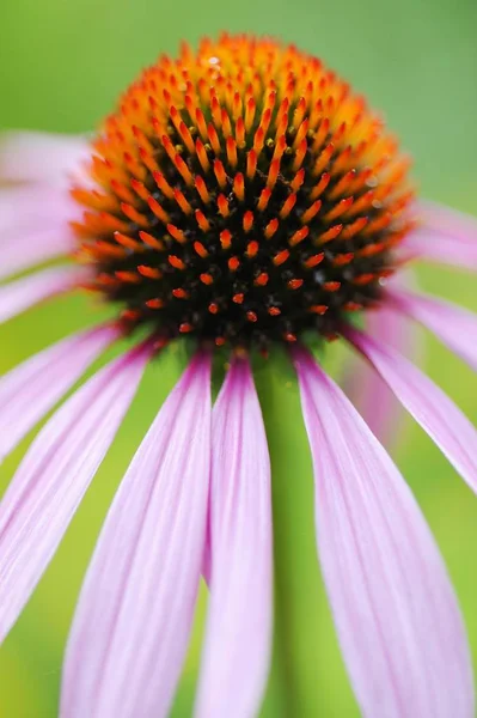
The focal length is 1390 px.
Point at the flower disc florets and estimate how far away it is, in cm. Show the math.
Position in the image: (243, 196)
Edges: (83, 204), (405, 184)
Span in the image = sqrt((405 - 83)**2 + (204 - 184)**2) = 323 px
Real span ~ 3.3 cm
Depth = focal length * real span / span in the image = 1390 * 3.3 / 323 = 14.2 cm
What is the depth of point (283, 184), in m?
0.140
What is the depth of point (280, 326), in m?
0.138
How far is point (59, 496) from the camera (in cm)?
12.3
